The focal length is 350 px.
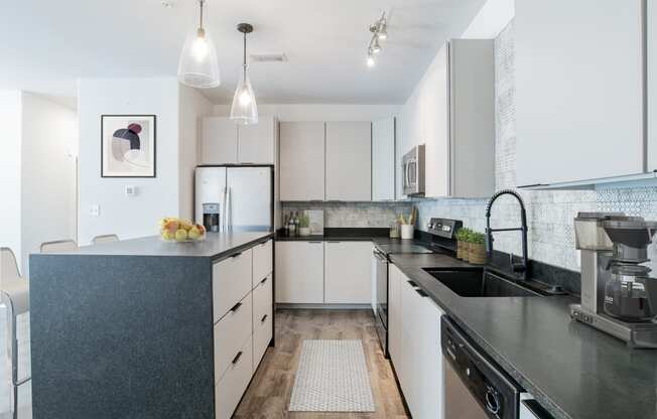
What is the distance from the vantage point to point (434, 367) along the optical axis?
4.69ft

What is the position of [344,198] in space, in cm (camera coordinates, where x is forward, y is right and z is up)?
(433, 20, 13)

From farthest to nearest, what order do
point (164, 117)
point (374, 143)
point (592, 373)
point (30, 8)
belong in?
point (374, 143) → point (164, 117) → point (30, 8) → point (592, 373)

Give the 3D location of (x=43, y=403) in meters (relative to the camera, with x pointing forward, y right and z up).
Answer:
(1.60, -1.31, -0.90)

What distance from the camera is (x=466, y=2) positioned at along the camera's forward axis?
2.21 metres

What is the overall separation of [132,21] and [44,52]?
46.6 inches

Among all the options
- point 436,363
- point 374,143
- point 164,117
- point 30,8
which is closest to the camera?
point 436,363

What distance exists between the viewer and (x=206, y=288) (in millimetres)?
1611

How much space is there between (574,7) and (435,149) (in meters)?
1.38

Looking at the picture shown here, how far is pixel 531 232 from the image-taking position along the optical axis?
182 centimetres

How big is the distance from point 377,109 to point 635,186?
372 cm

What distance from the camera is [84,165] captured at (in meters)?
3.65

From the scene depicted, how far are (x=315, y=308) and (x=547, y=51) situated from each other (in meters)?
3.68

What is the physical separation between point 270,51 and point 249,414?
2.73 m

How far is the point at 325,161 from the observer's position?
14.2 feet

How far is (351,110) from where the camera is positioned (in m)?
4.59

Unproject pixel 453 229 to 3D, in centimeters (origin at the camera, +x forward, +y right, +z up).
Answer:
(294, 106, -17)

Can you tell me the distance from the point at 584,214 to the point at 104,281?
6.31 ft

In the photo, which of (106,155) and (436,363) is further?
(106,155)

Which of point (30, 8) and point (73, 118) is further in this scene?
point (73, 118)

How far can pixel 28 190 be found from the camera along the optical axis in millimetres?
4199

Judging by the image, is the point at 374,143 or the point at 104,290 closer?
the point at 104,290

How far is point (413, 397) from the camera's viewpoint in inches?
72.2
